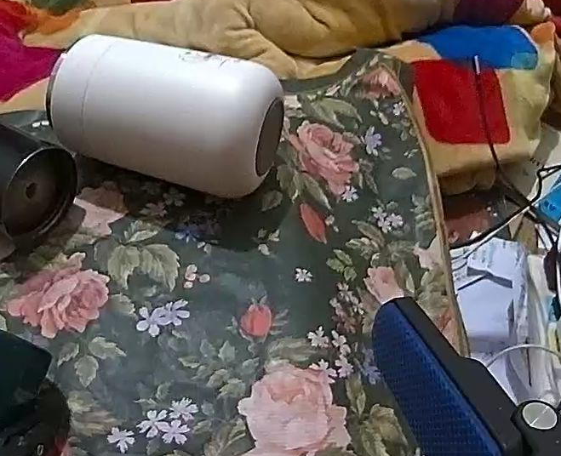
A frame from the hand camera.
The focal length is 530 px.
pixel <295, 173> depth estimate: 361 millimetres
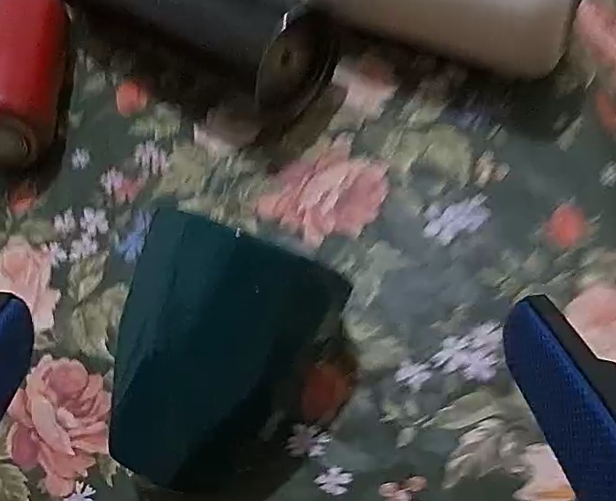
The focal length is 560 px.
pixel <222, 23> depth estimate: 243 millimetres
